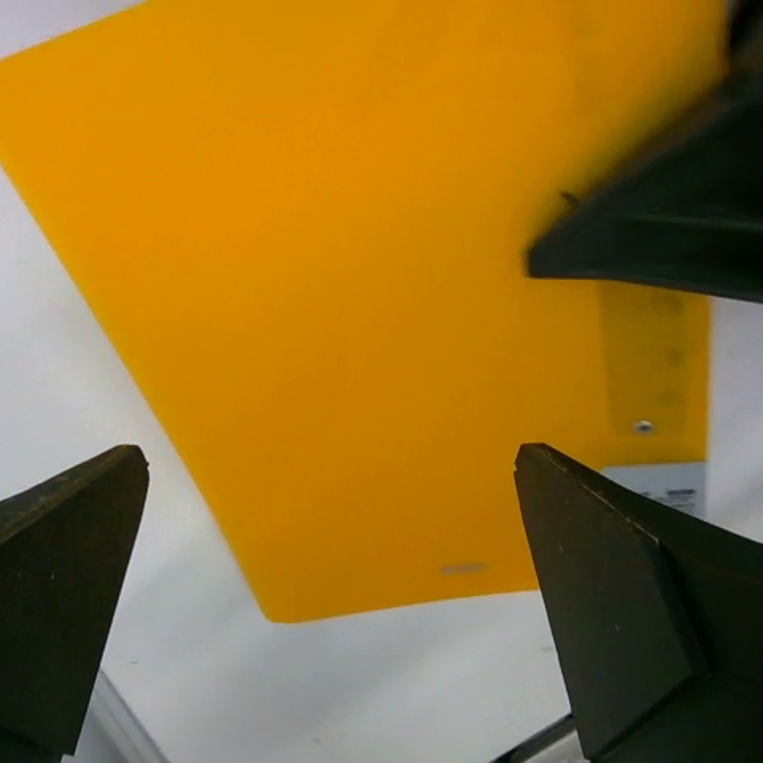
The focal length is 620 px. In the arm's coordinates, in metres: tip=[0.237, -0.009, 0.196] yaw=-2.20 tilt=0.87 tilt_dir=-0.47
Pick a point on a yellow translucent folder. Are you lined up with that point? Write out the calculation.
Yellow translucent folder: pixel (350, 409)
Where the gripper would land, going straight down: (390, 421)
Error right in the picture ≈ -0.016 m
Error up in the picture ≈ 0.005 m
Picture right, in the arm's axes = (cos(yaw), sin(yaw)) = (cos(-2.20), sin(-2.20)) = (-0.589, -0.808)
Picture up, in the arm's axes = (-sin(yaw), cos(yaw)) = (0.808, -0.589)
Move = error right × picture right + error up × picture up = -0.016 × (-0.589, -0.808) + 0.005 × (0.808, -0.589) = (0.013, 0.010) m
Goal = tip + move = (0.237, -0.009) + (0.013, 0.010) = (0.250, 0.001) m
Length of the move = √(0.013² + 0.010²) = 0.016 m
Lined up (within 0.02 m)? 0.016 < 0.02, so yes
